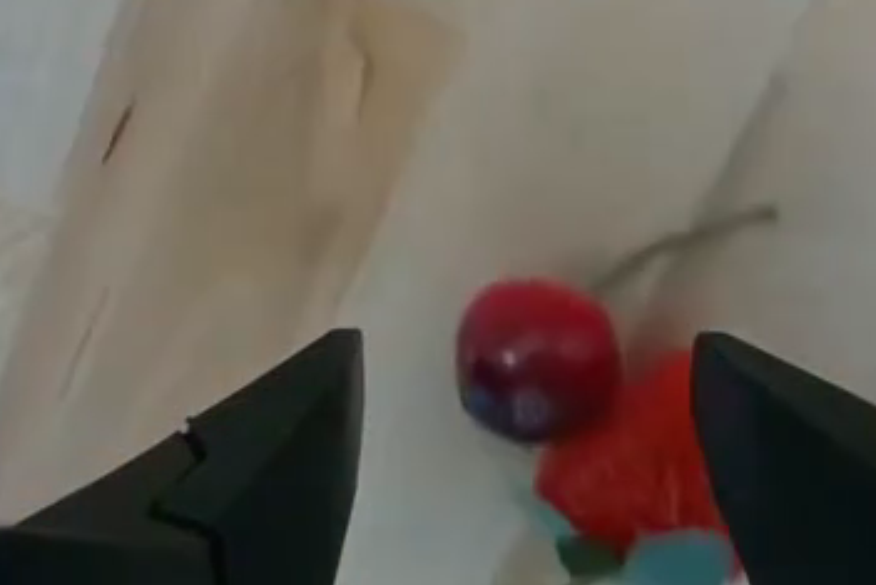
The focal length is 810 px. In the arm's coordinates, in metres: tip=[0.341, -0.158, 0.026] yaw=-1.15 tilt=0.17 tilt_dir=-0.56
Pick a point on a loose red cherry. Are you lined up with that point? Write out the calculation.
Loose red cherry: pixel (536, 359)
Where the gripper would land: (526, 354)
Offset right in the picture ~ 0.002 m
Offset up in the picture ~ -0.001 m
Picture right, in the arm's axes = (cos(yaw), sin(yaw)) = (cos(-1.15), sin(-1.15)) = (0.408, -0.913)
Picture up, in the arm's axes = (-sin(yaw), cos(yaw)) = (0.913, 0.408)
Move = offset right * picture right + offset up * picture up = 0.002 * (0.408, -0.913) + (-0.001) * (0.913, 0.408) = (0.000, -0.002) m
Target = tip + move = (0.341, -0.158) + (0.000, -0.002) = (0.341, -0.160) m
Distance to move = sqrt(0.000**2 + (-0.002)**2) = 0.002 m
Lined up (within 0.02 m)? 0.002 < 0.02, so yes
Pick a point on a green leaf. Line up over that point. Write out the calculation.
Green leaf: pixel (586, 556)
Where the gripper would land: (526, 354)
Offset right in the picture ~ 0.009 m
Offset up in the picture ~ -0.033 m
Picture right, in the arm's axes = (cos(yaw), sin(yaw)) = (cos(-1.15), sin(-1.15)) = (0.408, -0.913)
Picture up, in the arm's axes = (-sin(yaw), cos(yaw)) = (0.913, 0.408)
Move = offset right * picture right + offset up * picture up = 0.009 * (0.408, -0.913) + (-0.033) * (0.913, 0.408) = (-0.026, -0.022) m
Target = tip + move = (0.341, -0.158) + (-0.026, -0.022) = (0.315, -0.180) m
Distance to move = sqrt((-0.026)**2 + (-0.022)**2) = 0.034 m
Lined up before moving (within 0.02 m)? 0.034 >= 0.02, so no
